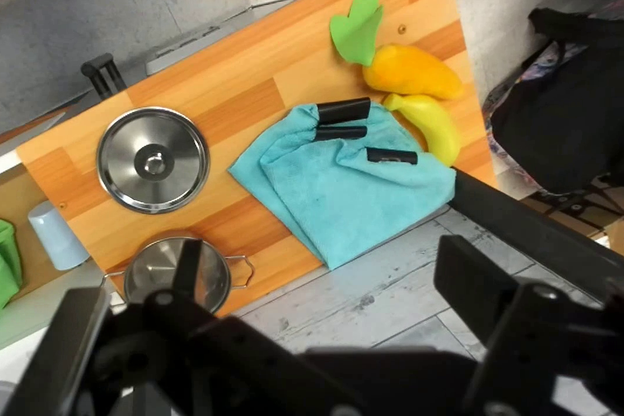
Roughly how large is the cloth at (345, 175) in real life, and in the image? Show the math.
True size: about 15.3 cm
Opposite edges: (284, 117), (402, 229)
Apparent size = sqrt((402 - 284)^2 + (229 - 117)^2) = 163 px
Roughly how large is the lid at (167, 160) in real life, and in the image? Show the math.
True size: about 9.8 cm
Opposite edges: (96, 160), (208, 160)
Apparent size = 208 - 96 = 112 px
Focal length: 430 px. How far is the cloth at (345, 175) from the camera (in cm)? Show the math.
Depth = focal length * true size / apparent size = 430 * 15.3 / 163 = 40.4 cm
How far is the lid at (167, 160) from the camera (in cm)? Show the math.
Depth = focal length * true size / apparent size = 430 * 9.8 / 112 = 37.6 cm
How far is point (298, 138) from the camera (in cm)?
38.3
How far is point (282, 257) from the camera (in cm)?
44.3
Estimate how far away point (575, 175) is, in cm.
96.1
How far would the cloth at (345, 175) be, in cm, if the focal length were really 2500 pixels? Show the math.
Depth = focal length * true size / apparent size = 2500 * 15.3 / 163 = 234.7 cm
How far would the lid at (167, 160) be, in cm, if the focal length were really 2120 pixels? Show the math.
Depth = focal length * true size / apparent size = 2120 * 9.8 / 112 = 185.5 cm
